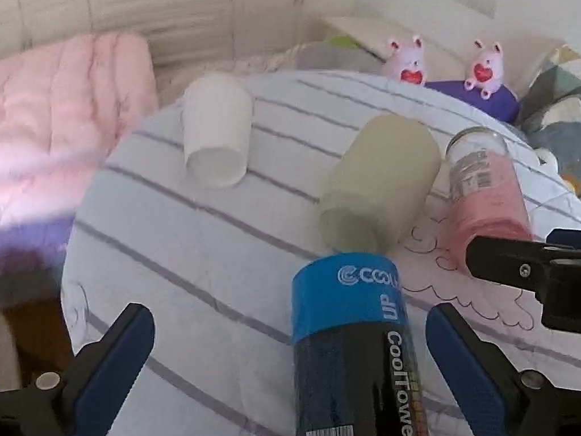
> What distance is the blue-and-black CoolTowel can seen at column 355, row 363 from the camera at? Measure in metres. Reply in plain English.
The depth of the blue-and-black CoolTowel can seen at column 355, row 363 is 0.142 m.
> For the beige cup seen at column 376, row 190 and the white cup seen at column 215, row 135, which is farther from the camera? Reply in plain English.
Between the beige cup seen at column 376, row 190 and the white cup seen at column 215, row 135, the more distant from the lens is the white cup.
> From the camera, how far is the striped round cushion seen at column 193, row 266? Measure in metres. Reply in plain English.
Relative to the camera, the striped round cushion seen at column 193, row 266 sits at a depth of 0.243 m.
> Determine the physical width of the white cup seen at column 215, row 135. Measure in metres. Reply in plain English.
The estimated width of the white cup seen at column 215, row 135 is 0.061 m.
